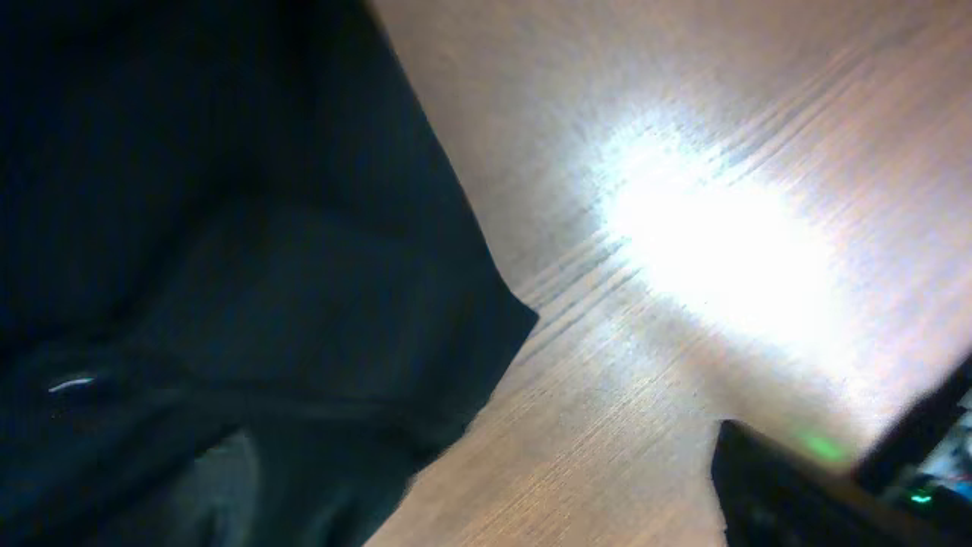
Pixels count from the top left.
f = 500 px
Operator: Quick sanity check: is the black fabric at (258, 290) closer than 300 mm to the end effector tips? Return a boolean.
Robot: true
